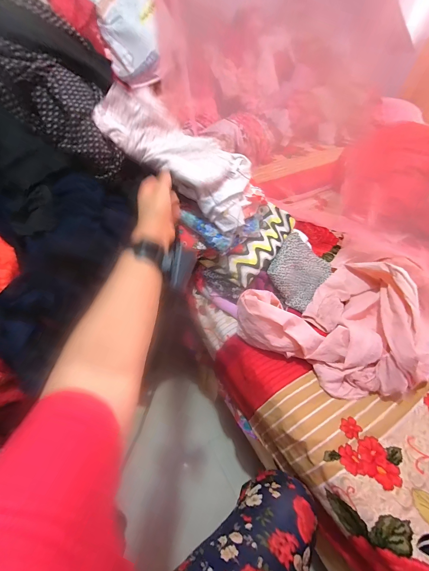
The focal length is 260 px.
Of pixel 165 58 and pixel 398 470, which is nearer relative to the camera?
pixel 398 470

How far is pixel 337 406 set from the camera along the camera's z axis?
550 mm

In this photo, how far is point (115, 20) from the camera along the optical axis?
3.309 ft

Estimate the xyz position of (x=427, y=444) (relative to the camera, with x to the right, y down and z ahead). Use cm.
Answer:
(42.0, 31.3, 51.3)

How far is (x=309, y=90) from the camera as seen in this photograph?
1649 mm

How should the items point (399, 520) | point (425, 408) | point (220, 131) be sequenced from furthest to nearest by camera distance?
point (220, 131), point (425, 408), point (399, 520)

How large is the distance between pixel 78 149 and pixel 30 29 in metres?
0.248

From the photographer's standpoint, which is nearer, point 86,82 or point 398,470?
point 398,470

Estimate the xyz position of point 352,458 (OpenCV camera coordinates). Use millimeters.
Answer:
(259, 326, 492)

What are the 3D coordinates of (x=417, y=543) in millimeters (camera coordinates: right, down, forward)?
(322, 412, 415)

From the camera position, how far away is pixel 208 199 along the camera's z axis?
1.925 feet

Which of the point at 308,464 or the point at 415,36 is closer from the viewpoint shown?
the point at 308,464

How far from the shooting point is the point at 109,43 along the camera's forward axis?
103.6cm

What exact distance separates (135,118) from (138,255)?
414mm

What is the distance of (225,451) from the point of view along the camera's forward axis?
85.8 cm

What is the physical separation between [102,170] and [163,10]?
35.36 inches

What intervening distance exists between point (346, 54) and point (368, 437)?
2081mm

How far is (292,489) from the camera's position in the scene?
17.55 inches

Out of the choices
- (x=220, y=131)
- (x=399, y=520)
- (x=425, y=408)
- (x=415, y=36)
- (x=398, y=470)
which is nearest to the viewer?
(x=399, y=520)

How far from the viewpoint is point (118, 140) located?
0.575 m

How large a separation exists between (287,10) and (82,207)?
62.07 inches

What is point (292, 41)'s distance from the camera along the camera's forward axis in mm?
1429

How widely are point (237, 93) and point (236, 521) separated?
5.859 ft
